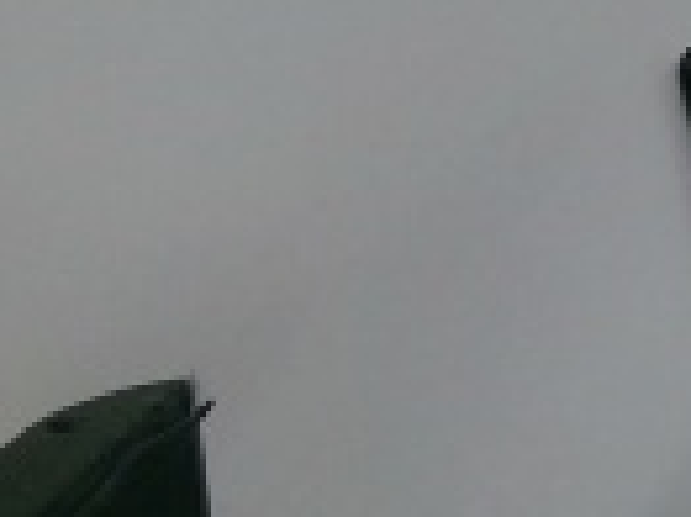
How far back from the lens is point x=545, y=240? I need it in cm. Roughly is fine. Tell me briefly.
Around 19 cm.

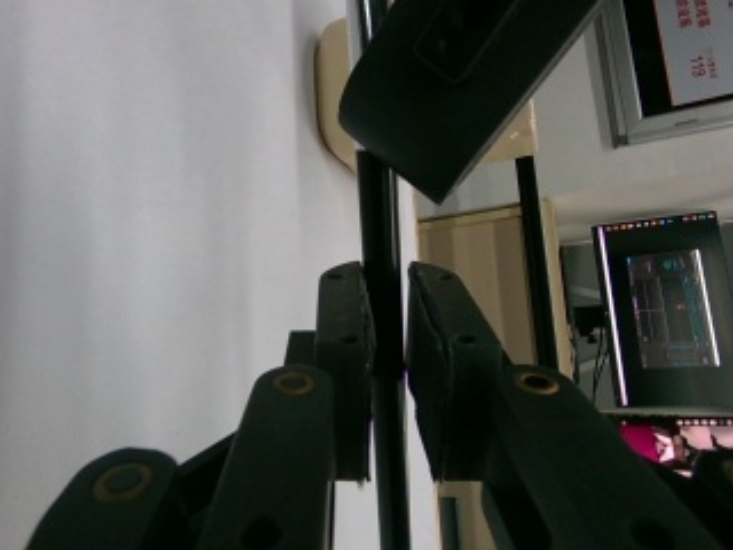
How far back from the lens is point x=697, y=182? I need it in cm. Roughly is fine. Tell me briefly.
Around 134 cm.

